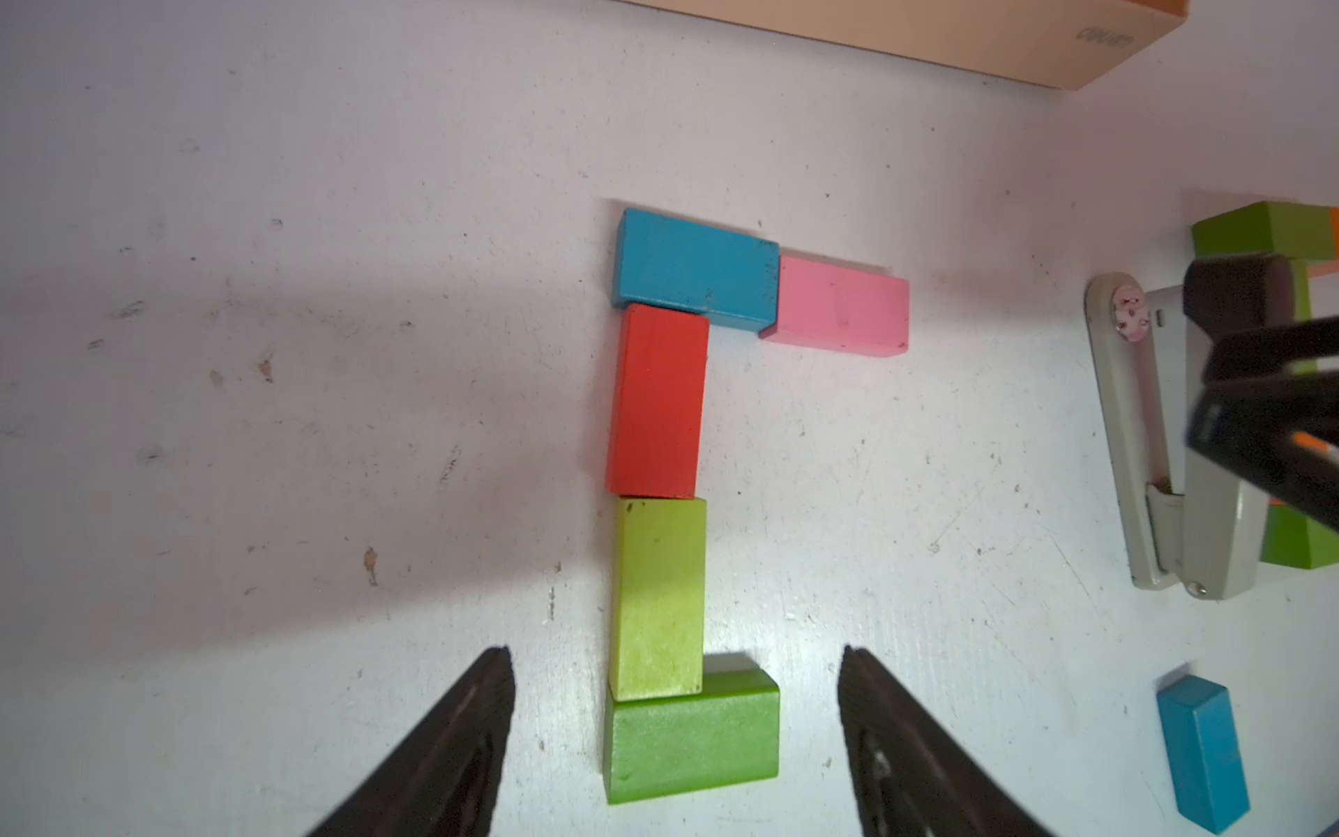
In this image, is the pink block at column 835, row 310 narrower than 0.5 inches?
Nope.
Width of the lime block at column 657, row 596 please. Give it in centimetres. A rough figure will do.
3 centimetres.
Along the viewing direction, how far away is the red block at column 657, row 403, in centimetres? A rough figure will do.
16 centimetres.
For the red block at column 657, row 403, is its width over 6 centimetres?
Nope.
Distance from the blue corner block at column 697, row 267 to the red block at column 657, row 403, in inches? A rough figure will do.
2 inches.
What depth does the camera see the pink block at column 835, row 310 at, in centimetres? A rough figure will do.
18 centimetres.
